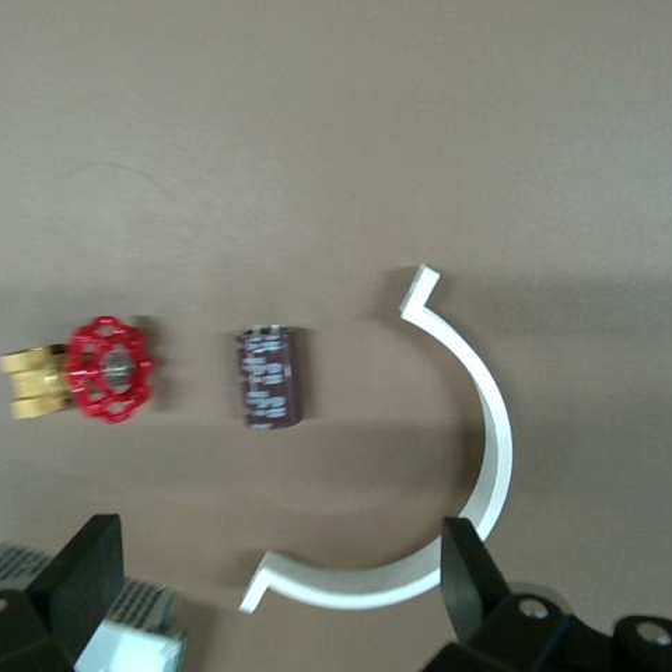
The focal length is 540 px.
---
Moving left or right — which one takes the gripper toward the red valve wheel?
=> Left
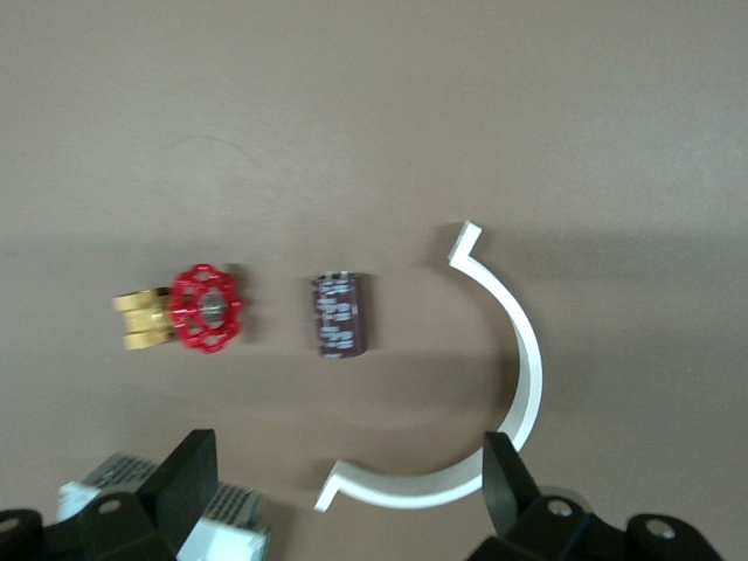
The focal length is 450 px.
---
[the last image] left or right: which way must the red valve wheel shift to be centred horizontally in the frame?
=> Right
